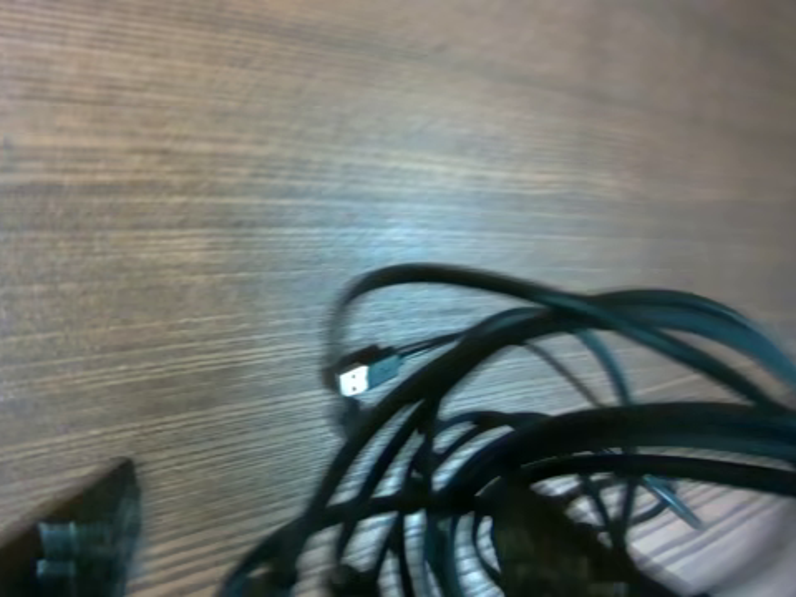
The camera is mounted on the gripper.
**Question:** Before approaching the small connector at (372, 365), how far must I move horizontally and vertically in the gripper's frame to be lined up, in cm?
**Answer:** 2.1 centimetres to the right / 5.3 centimetres down

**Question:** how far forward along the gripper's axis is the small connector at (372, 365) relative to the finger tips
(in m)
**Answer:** 0.122 metres

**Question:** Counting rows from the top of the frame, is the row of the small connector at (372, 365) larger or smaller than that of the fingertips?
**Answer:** smaller

